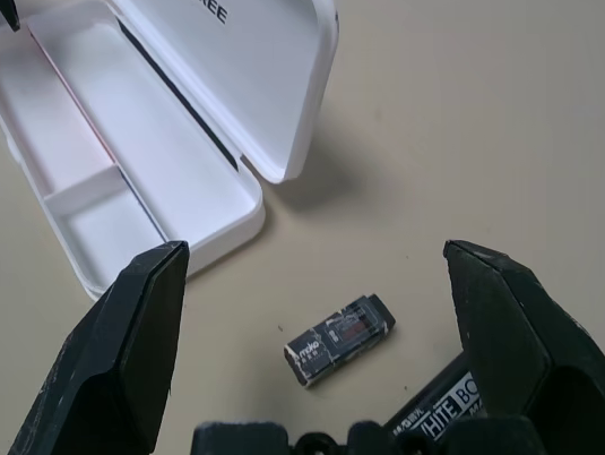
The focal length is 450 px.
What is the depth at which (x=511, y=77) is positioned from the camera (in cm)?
25.5

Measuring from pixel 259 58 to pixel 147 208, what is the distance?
81 mm

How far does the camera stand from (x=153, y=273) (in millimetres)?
98

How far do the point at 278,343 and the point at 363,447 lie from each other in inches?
4.61

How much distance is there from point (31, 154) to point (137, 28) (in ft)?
0.314

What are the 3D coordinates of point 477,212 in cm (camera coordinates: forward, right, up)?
(20.9, 8.1, 0.7)

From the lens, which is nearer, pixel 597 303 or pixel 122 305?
pixel 122 305

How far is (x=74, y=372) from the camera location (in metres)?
0.072

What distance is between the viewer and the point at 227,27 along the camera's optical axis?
0.193 metres

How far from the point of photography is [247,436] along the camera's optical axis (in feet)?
0.196

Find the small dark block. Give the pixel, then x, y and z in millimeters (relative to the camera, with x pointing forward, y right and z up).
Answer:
[338, 336], at (167, 13, -41)

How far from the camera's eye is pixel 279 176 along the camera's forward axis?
0.193m

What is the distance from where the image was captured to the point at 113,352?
7.6cm

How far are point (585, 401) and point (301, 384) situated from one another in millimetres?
107

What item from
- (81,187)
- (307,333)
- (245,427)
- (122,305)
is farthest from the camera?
(81,187)

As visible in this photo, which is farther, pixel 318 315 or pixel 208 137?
pixel 208 137

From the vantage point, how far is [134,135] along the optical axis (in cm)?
22.1

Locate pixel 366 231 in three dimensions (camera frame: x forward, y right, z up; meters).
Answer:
(0.204, 0.029, -0.002)
